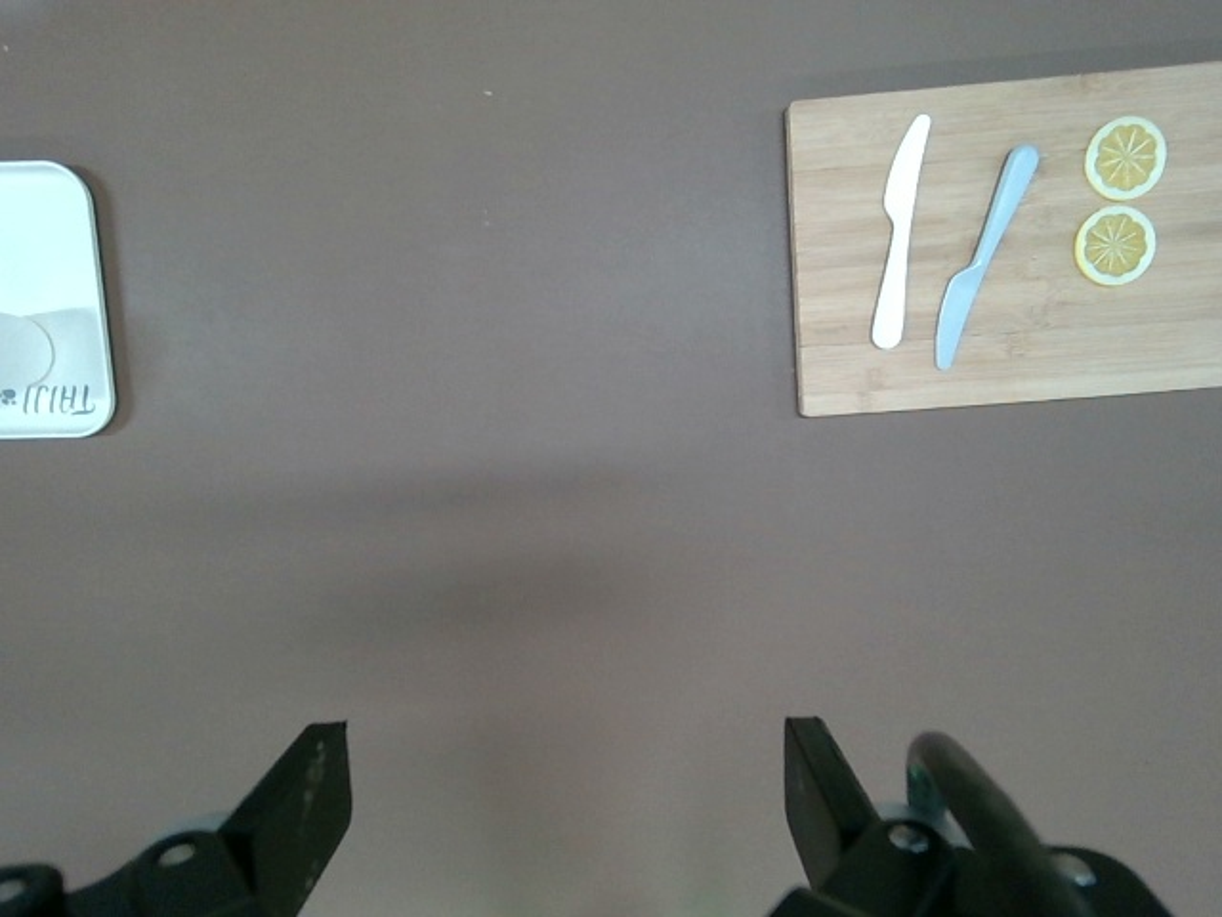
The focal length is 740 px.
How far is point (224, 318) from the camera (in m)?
0.603
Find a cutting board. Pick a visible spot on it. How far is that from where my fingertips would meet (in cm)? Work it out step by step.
Where the fingertips would meet: pixel (566, 730), depth ≈ 16.4 cm
Cutting board: pixel (1051, 335), depth ≈ 57.2 cm
Forward = object depth - fingertip depth = 57.2 - 16.4 = 40.8 cm
Right of the fingertips ≈ 35.1 cm
Down from the fingertips ≈ -15.8 cm
Total distance = √(forward² + right² + down²) = √(40.8² + 35.1² + (-15.8)²) = 56.1 cm
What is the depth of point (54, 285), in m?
0.600
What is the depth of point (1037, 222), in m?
0.561
